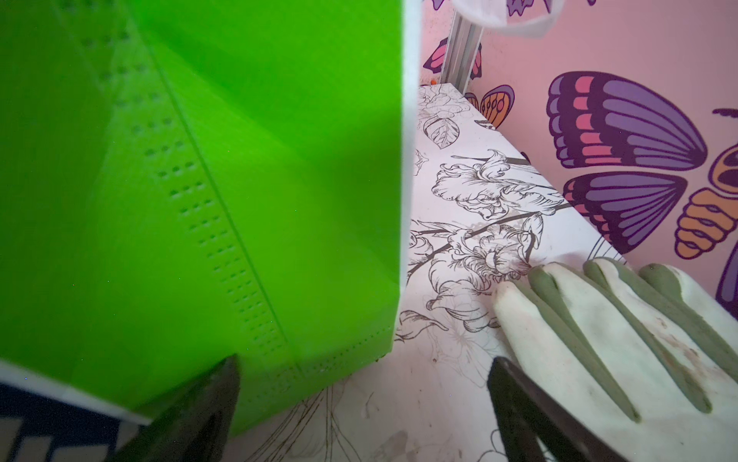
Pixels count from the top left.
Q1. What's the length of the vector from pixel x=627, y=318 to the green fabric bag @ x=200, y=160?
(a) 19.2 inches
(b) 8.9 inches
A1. (b)

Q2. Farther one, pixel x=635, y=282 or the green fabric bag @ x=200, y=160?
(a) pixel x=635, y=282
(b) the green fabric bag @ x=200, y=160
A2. (a)

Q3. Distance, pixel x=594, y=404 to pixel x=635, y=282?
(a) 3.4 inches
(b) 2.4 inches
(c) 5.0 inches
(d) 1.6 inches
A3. (a)

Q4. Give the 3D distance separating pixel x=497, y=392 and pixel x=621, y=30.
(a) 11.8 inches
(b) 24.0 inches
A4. (a)

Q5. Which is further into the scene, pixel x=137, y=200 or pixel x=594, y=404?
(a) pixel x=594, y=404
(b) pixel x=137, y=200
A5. (a)

